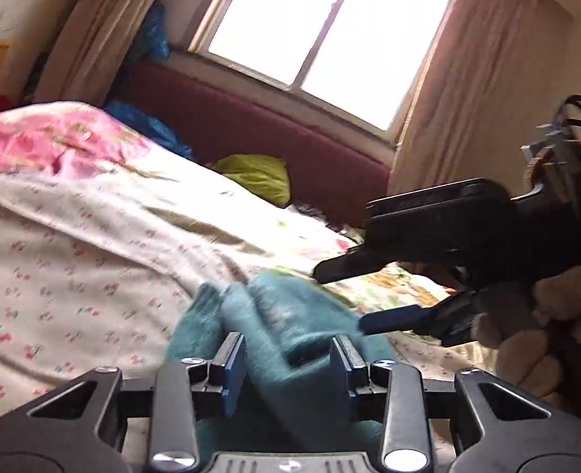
Is point (45, 162) or is point (255, 81) the farther one from the camera?
point (255, 81)
Please report the distance between the lens and point (332, 134).
about 7.5 feet
Distance between point (332, 134) and point (45, 162) please
about 6.1 feet
how far is point (255, 81) from point (398, 179) in real life
about 3.3 feet
Say whether point (537, 160) is located less than 0.25 feet from the camera that shot this. Reply YES or NO.
NO
So how far is point (150, 92) from point (546, 204)?
about 7.2 feet
